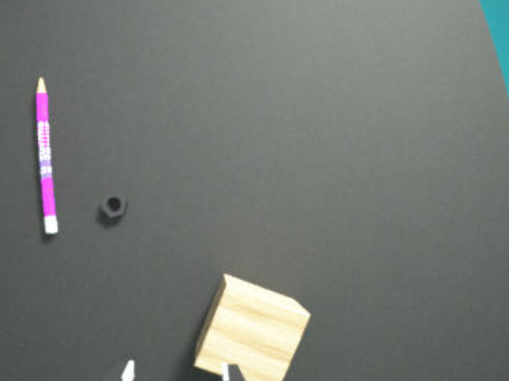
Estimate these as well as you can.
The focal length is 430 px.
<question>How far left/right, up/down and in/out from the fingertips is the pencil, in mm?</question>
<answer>105 millimetres left, 91 millimetres up, 145 millimetres forward</answer>
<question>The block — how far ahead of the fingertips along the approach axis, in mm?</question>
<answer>92 millimetres</answer>
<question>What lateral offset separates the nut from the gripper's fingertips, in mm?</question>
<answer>58 millimetres left</answer>
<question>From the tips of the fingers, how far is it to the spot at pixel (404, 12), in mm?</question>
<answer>320 millimetres</answer>
